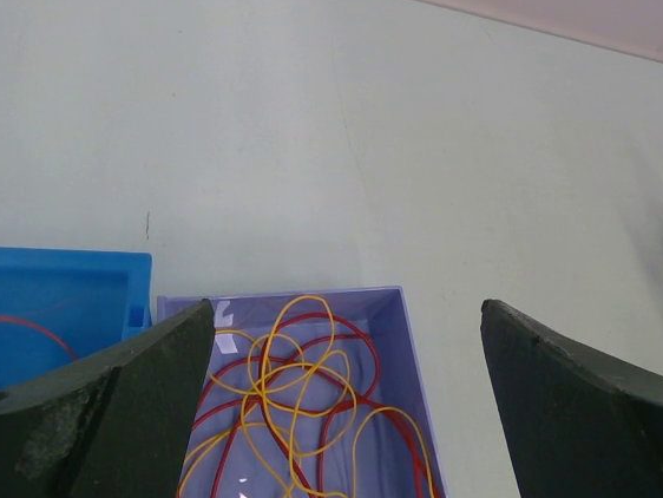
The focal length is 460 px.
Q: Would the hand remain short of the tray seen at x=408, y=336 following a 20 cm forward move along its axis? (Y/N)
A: N.
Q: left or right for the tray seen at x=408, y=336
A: Right.
